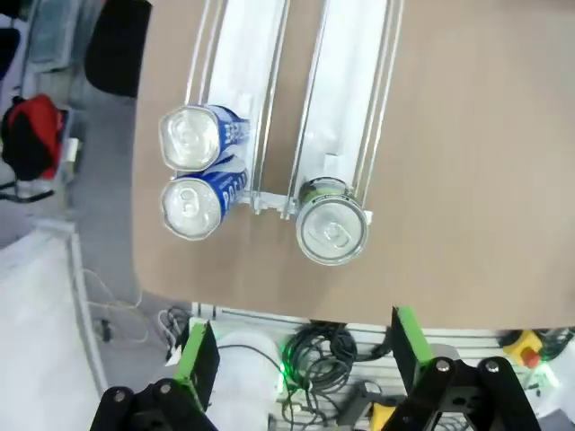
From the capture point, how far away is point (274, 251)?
1.346ft

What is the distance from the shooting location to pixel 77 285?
145.3 centimetres

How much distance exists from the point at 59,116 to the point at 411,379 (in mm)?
1511

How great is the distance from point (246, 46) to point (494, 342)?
2.472 ft

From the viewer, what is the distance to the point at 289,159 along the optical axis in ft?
1.210

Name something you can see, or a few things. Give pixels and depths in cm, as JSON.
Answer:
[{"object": "dark can", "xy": [331, 232], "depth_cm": 24.4}, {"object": "blue cans", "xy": [193, 206], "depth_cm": 24.6}]

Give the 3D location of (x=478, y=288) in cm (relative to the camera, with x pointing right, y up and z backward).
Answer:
(27.1, -8.3, -42.1)

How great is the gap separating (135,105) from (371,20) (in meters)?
1.196

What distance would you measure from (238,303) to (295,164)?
205 millimetres

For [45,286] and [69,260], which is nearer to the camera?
[45,286]

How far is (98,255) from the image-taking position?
141.7 cm

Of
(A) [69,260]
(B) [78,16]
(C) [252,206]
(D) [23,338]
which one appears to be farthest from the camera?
(A) [69,260]

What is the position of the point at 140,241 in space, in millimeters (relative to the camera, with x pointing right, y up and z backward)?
(-210, -12, -410)

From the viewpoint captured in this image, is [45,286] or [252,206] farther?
[45,286]

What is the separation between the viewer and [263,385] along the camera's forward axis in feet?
1.695

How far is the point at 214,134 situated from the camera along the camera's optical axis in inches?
8.96

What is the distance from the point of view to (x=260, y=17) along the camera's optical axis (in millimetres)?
314

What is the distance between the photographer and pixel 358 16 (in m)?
0.310
